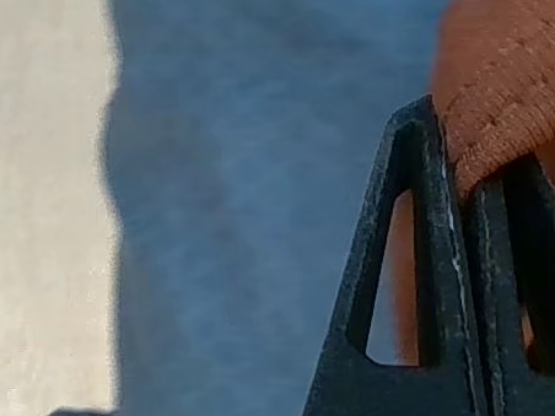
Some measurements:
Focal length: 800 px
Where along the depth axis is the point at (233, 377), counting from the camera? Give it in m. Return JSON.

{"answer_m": 0.179}

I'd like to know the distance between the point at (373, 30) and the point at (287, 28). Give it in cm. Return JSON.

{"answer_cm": 2.0}

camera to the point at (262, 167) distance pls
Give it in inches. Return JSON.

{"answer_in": 6.8}

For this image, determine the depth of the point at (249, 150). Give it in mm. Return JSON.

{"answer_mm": 176}

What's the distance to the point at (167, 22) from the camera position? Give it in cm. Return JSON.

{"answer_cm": 19.1}

